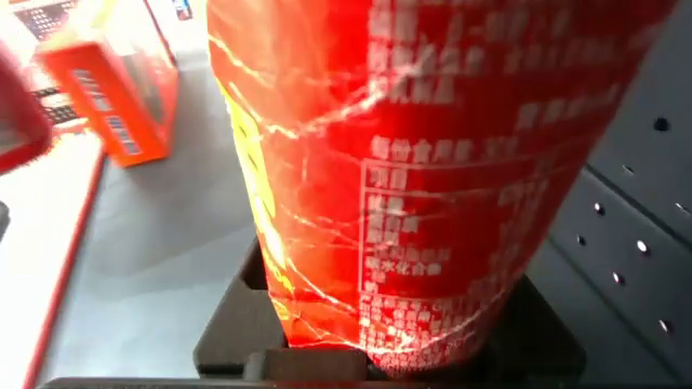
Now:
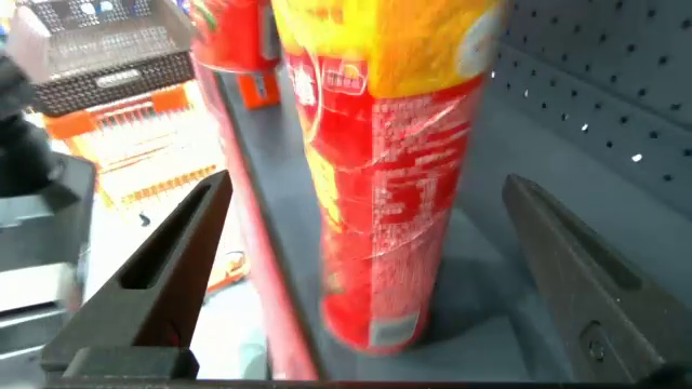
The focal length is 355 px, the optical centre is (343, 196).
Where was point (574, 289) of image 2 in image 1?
on the gripper
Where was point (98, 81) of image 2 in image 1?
[43, 101]
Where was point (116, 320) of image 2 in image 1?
on the gripper
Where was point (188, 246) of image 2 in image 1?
on the gripper
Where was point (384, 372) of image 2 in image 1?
out of view
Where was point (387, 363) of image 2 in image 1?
out of view
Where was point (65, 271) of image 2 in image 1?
out of view
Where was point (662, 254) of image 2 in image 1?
out of view
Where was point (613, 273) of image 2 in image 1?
on the gripper
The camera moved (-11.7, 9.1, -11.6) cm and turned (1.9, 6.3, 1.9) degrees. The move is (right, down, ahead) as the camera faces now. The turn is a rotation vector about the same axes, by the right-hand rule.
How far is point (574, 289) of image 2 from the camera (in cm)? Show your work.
Match in image 1: it moves with the camera, so can't triangulate
Depth by eye ≈ 8.4 cm
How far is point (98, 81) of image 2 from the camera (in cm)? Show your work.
Match in image 1: (43, 101)
Lens distortion: small
Corrected for the turn = (43, 101) rotated by (-1.9, -6.3, -1.9) degrees = (-31, 116)
Shift in x = -31 − 98 = -129 px
Pixels from centre = -31 − 343 = -374 px
Depth = (focal length × move right − pixels from centre × move ahead) ÷ shift = (355 × (-11.7) − (-374) × (-11.6)) ÷ (-129) = (-4153.5 − 4338.4) ÷ (-129) = -8491.9 ÷ (-129) = 65.8 cm
